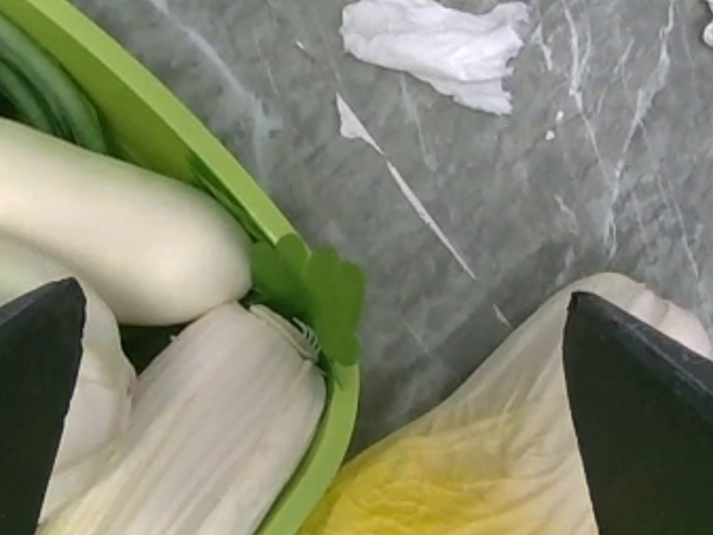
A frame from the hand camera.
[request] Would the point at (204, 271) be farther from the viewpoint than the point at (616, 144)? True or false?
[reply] False
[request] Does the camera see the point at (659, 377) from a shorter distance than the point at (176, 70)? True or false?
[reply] True
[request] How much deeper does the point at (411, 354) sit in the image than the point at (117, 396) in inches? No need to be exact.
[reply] 5 inches
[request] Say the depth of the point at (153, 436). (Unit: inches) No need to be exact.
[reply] 10 inches
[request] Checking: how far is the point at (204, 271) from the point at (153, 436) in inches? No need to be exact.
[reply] 2 inches
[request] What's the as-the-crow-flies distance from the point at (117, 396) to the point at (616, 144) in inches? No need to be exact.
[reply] 10 inches
